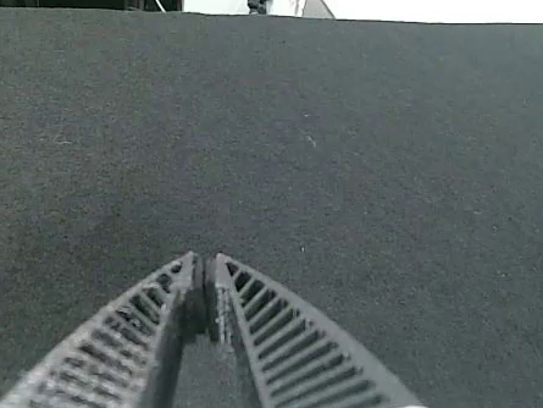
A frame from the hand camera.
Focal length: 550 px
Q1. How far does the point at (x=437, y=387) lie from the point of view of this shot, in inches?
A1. 10.4 inches

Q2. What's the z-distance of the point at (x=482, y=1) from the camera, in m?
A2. 1.172 meters

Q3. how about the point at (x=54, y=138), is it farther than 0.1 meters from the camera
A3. yes

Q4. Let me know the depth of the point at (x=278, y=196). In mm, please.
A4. 339 millimeters

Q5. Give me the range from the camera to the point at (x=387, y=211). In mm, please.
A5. 343 millimeters

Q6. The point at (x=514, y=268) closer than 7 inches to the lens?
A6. no

